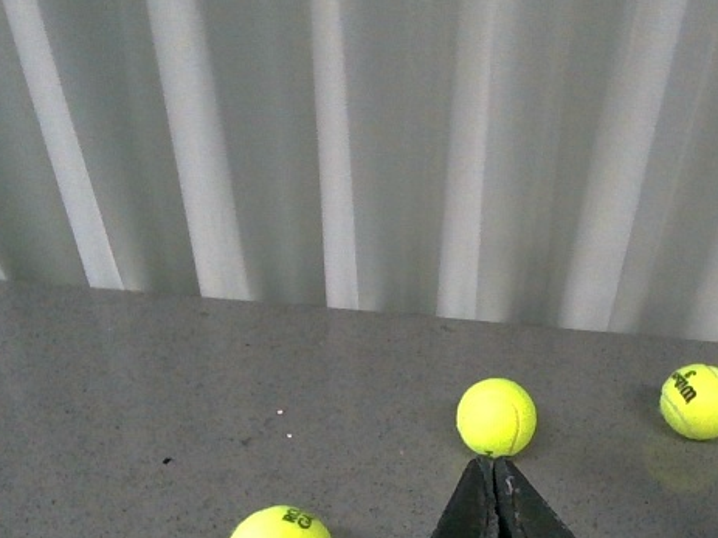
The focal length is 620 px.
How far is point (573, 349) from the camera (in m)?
0.69
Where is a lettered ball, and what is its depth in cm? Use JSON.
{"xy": [701, 397], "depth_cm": 52.8}
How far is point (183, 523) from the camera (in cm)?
44.5
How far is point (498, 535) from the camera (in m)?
0.08
